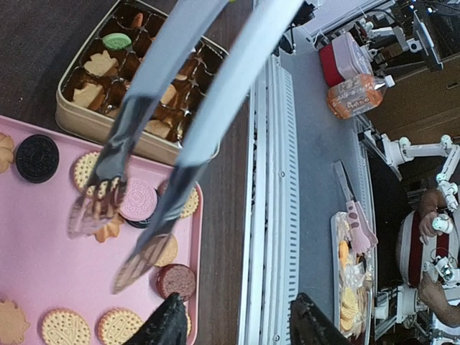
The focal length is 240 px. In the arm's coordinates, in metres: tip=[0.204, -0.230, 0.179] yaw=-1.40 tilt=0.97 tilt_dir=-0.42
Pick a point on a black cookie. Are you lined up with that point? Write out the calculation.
Black cookie: pixel (37, 154)
Going straight down, the gripper lands at: (131, 272)
Error right in the image ≈ -0.115 m
Error up in the image ≈ 0.098 m
Image right, in the arm's axes = (cos(yaw), sin(yaw)) = (cos(-1.40), sin(-1.40)) = (0.170, -0.985)
Image up, in the arm's axes = (-sin(yaw), cos(yaw)) = (0.985, 0.170)
Move = error right × image right + error up × image up = -0.115 × (0.170, -0.985) + 0.098 × (0.985, 0.170) = (0.077, 0.130) m
Goal = tip + move = (0.204, -0.230) + (0.077, 0.130) = (0.281, -0.100) m
Length of the move = √(0.077² + 0.130²) = 0.151 m
Lined up (within 0.02 m)? 0.151 ≥ 0.02, so no
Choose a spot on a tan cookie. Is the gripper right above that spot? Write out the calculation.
Tan cookie: pixel (62, 326)
Going straight down, the gripper lands at: (131, 272)
Error right in the image ≈ -0.073 m
Error up in the image ≈ -0.057 m
Image right, in the arm's axes = (cos(yaw), sin(yaw)) = (cos(-1.40), sin(-1.40)) = (0.170, -0.985)
Image up, in the arm's axes = (-sin(yaw), cos(yaw)) = (0.985, 0.170)
Move = error right × image right + error up × image up = -0.073 × (0.170, -0.985) + (-0.057) × (0.985, 0.170) = (-0.069, 0.062) m
Goal = tip + move = (0.204, -0.230) + (-0.069, 0.062) = (0.135, -0.168) m
Length of the move = √((-0.069)² + 0.062²) = 0.093 m
Lined up (within 0.02 m)? 0.093 ≥ 0.02, so no
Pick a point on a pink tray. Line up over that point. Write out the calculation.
Pink tray: pixel (50, 271)
Going straight down, the gripper lands at: (131, 272)
Error right in the image ≈ -0.085 m
Error up in the image ≈ -0.007 m
Image right, in the arm's axes = (cos(yaw), sin(yaw)) = (cos(-1.40), sin(-1.40)) = (0.170, -0.985)
Image up, in the arm's axes = (-sin(yaw), cos(yaw)) = (0.985, 0.170)
Move = error right × image right + error up × image up = -0.085 × (0.170, -0.985) + (-0.007) × (0.985, 0.170) = (-0.021, 0.083) m
Goal = tip + move = (0.204, -0.230) + (-0.021, 0.083) = (0.183, -0.147) m
Length of the move = √((-0.021)² + 0.083²) = 0.086 m
Lined up to begin with (within 0.02 m)? 0.086 ≥ 0.02, so no
